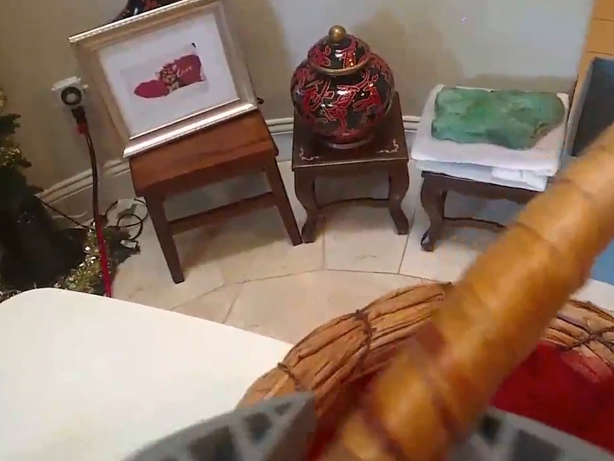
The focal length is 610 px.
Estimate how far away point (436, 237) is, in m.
1.441
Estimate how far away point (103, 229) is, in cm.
146.0
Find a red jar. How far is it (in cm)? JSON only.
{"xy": [343, 89], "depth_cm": 120.7}
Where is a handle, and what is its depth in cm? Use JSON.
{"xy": [427, 398], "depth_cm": 9.5}
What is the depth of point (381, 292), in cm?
139.6
